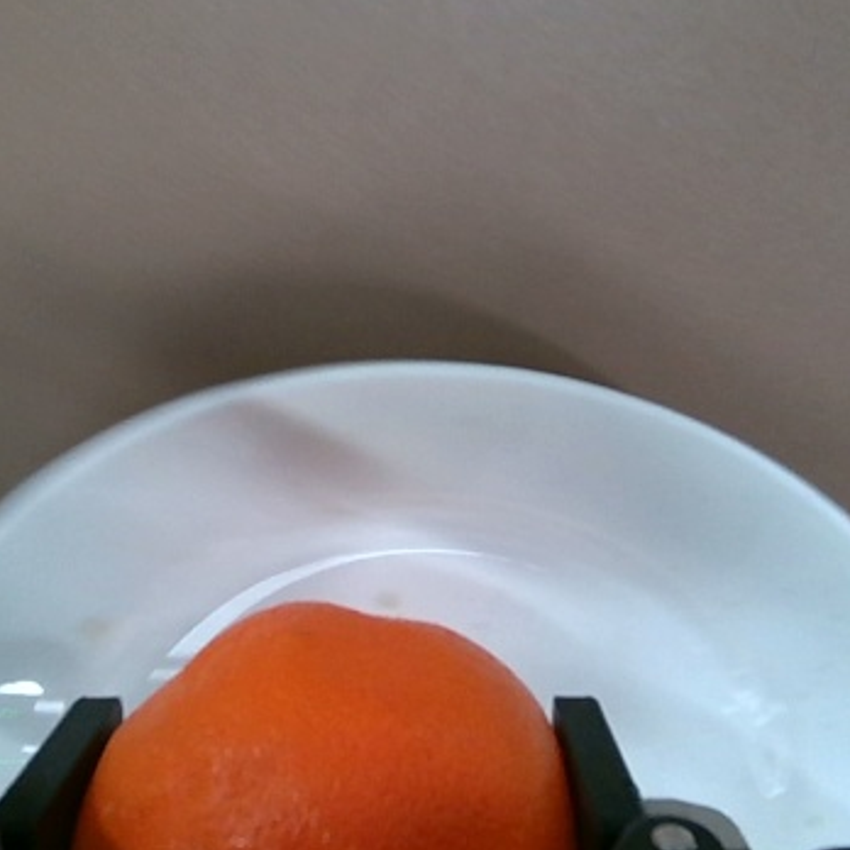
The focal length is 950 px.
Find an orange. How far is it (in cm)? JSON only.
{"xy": [343, 782], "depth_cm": 11.6}
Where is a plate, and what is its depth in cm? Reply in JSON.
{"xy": [646, 567], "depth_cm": 19.4}
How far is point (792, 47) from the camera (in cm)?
17.2
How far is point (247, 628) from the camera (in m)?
0.141
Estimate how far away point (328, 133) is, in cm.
18.0
